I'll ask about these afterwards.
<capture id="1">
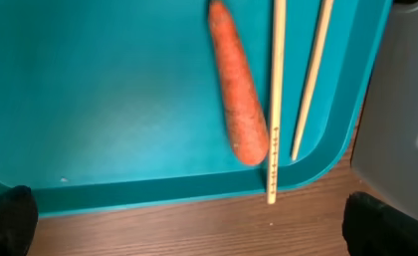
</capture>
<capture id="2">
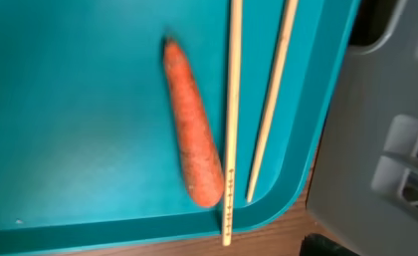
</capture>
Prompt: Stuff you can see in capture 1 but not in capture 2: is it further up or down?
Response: down

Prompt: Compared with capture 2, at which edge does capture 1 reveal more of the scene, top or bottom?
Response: bottom

